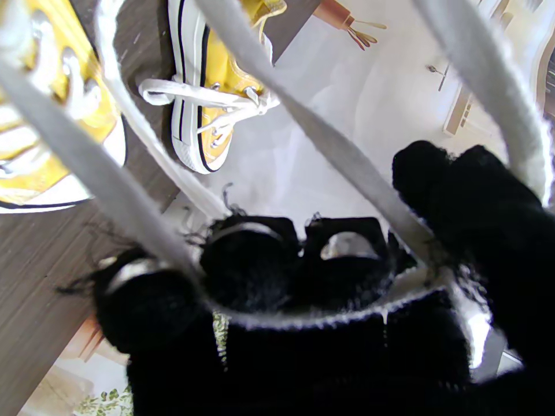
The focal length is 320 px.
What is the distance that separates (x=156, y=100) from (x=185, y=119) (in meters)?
0.03

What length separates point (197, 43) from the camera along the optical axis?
223mm

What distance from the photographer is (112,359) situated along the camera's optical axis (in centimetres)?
41.7

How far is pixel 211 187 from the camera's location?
19.63 inches

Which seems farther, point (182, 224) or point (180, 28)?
point (182, 224)

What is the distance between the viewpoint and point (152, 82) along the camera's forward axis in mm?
235

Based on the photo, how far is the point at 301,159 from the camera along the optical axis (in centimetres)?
53.4

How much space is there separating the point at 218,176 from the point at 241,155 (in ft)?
0.18

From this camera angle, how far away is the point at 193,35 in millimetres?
219

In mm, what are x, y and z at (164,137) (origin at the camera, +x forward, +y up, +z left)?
(305, 65, 103)

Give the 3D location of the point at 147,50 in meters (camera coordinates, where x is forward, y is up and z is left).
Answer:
(0.220, 0.104, 0.085)

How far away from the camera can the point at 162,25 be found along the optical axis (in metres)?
0.22

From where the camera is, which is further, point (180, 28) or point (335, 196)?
point (335, 196)

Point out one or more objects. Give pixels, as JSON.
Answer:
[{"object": "lace", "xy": [348, 155]}]

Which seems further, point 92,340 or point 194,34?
point 92,340

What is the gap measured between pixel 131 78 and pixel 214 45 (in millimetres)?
59

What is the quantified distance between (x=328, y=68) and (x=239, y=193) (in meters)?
0.32

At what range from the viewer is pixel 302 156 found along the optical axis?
535 millimetres
